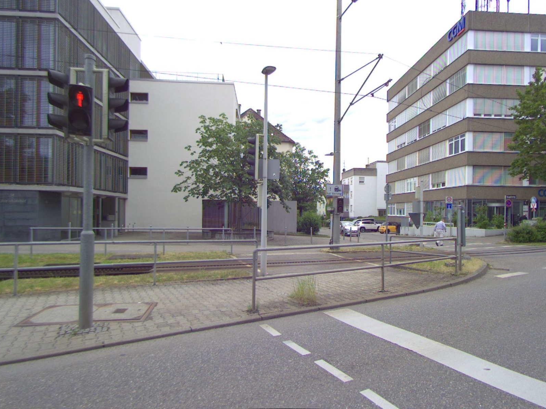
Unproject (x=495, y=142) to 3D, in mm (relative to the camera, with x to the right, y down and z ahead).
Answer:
(22817, -6113, 33520)

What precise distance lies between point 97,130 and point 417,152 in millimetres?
45706

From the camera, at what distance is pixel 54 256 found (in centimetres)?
1086

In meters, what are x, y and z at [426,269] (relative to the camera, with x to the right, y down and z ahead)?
(4.06, 1.66, 8.68)

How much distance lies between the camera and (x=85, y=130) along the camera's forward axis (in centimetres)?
433

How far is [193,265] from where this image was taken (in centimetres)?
991

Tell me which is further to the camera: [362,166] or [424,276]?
[362,166]

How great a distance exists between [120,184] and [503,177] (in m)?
35.6

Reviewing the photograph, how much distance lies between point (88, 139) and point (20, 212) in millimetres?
13952

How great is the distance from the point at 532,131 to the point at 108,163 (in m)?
28.6

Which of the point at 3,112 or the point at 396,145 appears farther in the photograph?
the point at 396,145

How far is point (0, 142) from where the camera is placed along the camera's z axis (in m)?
19.0

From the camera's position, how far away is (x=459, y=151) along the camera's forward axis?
34.2 metres

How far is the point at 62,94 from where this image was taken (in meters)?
4.40

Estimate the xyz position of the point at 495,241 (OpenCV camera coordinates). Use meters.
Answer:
(13.58, 2.15, 19.90)

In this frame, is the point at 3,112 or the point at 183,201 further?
the point at 183,201

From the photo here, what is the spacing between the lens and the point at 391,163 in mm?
53484

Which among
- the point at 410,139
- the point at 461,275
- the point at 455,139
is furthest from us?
the point at 410,139

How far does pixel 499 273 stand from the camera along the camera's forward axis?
27.3 feet

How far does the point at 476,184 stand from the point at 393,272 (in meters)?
30.8

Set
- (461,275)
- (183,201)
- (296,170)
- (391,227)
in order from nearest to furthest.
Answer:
(461,275) → (183,201) → (296,170) → (391,227)

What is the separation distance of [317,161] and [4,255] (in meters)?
24.9

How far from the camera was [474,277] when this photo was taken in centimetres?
755
